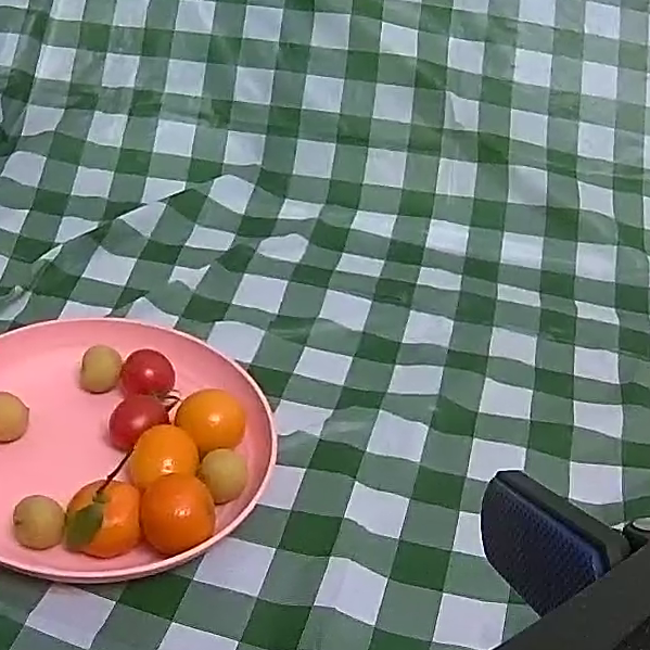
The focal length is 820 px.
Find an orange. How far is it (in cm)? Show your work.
Location: (176, 512)
Edge pixels: (177, 474), (177, 553)
Apparent size = 553 - 474 = 79 px
True size ≈ 3.8 cm
Depth = focal length · true size / apparent size = 820 · 3.8 / 79 = 39.4 cm
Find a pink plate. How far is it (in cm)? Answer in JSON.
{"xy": [62, 454], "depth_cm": 44.2}
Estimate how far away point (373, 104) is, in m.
0.681
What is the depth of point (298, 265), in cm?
60.8
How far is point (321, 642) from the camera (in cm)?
34.4
